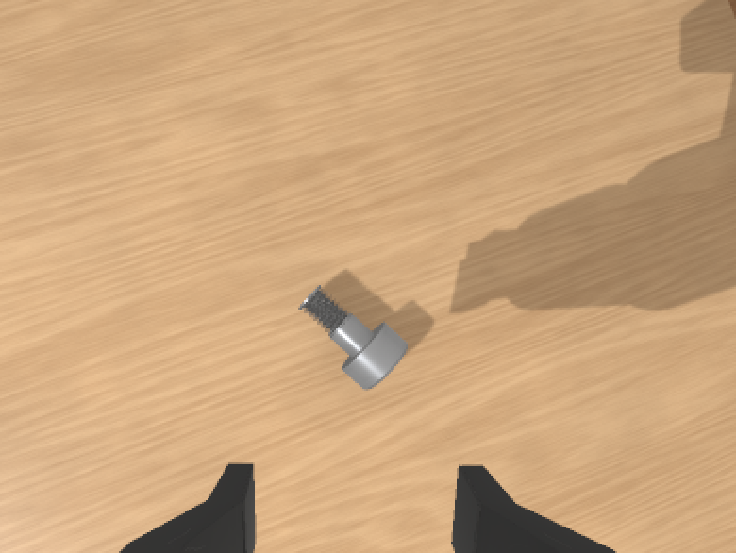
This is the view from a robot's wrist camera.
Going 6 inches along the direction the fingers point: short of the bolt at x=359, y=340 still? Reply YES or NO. NO.
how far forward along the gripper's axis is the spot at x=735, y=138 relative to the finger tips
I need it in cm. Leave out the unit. 20.5
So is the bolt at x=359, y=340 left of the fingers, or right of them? right
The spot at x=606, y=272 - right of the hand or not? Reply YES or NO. YES.
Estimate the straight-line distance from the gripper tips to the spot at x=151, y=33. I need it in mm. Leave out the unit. 254
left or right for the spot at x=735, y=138 right
